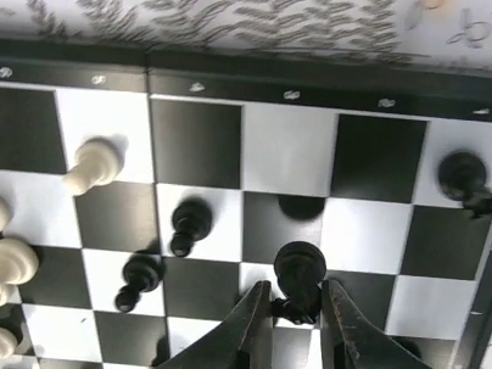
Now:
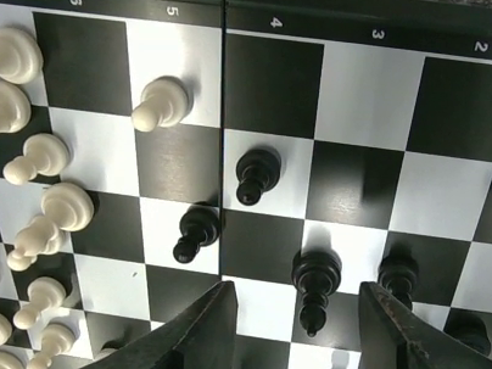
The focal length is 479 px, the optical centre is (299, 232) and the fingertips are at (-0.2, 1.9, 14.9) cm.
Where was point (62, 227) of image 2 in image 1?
[7, 281]
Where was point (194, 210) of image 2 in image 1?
[134, 259]
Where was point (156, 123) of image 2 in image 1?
[88, 186]
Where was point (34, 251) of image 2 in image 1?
out of view
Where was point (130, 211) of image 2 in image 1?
[74, 262]
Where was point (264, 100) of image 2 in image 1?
[192, 156]
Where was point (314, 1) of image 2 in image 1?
[231, 68]
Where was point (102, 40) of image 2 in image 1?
[33, 107]
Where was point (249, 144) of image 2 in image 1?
[181, 197]
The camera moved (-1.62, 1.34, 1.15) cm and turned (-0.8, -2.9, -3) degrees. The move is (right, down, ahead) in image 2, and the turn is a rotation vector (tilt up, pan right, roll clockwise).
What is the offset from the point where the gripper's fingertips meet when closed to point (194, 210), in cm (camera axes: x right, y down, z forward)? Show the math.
Same point in image 1: (134, 259)
Lens distortion: small
Corrected for the turn = (134, 259) rotated by (0.8, 2.9, 3) degrees = (160, 244)
Shift in x = 160 - 194 = -34 px
Pixels from centre = 160 - 299 = -139 px
Depth = (focal length * move right - pixels from centre * move ahead) / shift = (479 * (-1.62) - (-139) * 1.15) / (-34) = (-775.98 - (-159.85)) / (-34) = -616.13 / (-34) = 18.1 cm
Right of the camera = (x - centre x) * depth / focal length = (194 - 299) * 18.1 / 479 = -4.0 cm
Down from the camera = (y - centre y) * depth / focal length = (210 - 232) * 18.1 / 479 = -0.8 cm
Offset = (right, down, depth) - fingertips = (-4.0, -0.8, 18.1) - (-0.2, 1.9, 14.9) = (-3.8, -2.7, 3.2) cm
Is that point where the fingertips would close? no
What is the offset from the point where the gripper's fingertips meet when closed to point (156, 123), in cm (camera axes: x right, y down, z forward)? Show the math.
Same point in image 1: (88, 186)
Lens distortion: small
Corrected for the turn = (88, 186) rotated by (0.8, 2.9, 3) degrees = (119, 170)
Shift in y = 170 - 123 = 47 px
Pixels from centre = 170 - 232 = -62 px
Depth = (focal length * move down - pixels from centre * move ahead) / shift = (479 * 1.34 - (-62) * 1.15) / 47 = (641.86 - (-71.3)) / 47 = 713.16 / 47 = 15.2 cm
Right of the camera = (x - centre x) * depth / focal length = (156 - 299) * 15.2 / 479 = -4.5 cm
Down from the camera = (y - centre y) * depth / focal length = (123 - 232) * 15.2 / 479 = -3.5 cm
Offset = (right, down, depth) - fingertips = (-4.5, -3.5, 15.2) - (-0.2, 1.9, 14.9) = (-4.3, -5.4, 0.3) cm
Is that point where the fingertips would close? no
